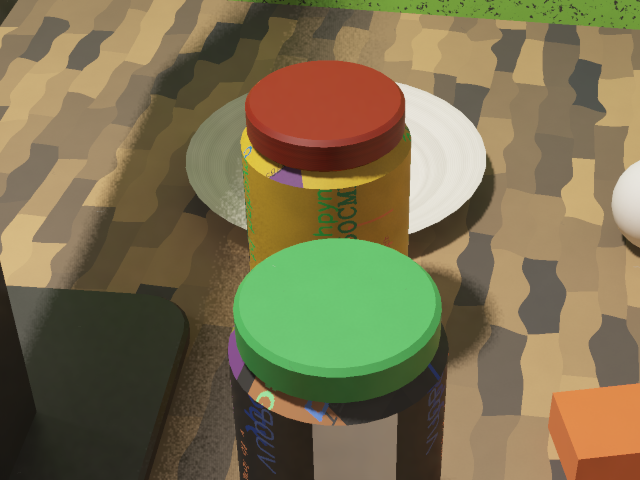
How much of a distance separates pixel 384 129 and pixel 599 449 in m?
0.154

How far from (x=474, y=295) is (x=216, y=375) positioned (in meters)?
0.133

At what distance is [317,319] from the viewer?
1.242 ft

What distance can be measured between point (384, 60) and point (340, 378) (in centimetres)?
43.5

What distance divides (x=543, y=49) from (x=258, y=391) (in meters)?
0.459

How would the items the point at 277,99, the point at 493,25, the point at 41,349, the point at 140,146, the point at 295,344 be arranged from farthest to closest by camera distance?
the point at 493,25 → the point at 140,146 → the point at 41,349 → the point at 277,99 → the point at 295,344

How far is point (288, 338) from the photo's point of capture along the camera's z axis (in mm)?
372

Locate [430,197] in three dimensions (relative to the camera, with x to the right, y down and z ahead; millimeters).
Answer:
(58, -22, 630)

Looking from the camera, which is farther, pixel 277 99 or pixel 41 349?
pixel 41 349

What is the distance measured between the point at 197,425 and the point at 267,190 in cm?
11.2

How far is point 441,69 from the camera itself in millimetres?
755

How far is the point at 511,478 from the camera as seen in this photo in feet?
1.620

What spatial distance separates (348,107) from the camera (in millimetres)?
481

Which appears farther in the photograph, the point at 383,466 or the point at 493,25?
the point at 493,25

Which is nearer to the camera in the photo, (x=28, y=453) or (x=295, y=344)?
(x=295, y=344)

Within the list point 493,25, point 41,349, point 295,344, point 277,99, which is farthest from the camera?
point 493,25

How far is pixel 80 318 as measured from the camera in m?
0.562

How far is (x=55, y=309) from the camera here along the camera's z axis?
1.863 feet

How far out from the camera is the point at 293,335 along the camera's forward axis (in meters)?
0.373

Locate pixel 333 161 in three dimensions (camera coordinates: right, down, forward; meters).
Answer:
(0.005, -0.031, 0.467)

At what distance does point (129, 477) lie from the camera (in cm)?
48.6

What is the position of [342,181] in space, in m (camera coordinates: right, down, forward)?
(0.009, -0.023, 0.472)

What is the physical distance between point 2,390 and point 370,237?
16.0cm
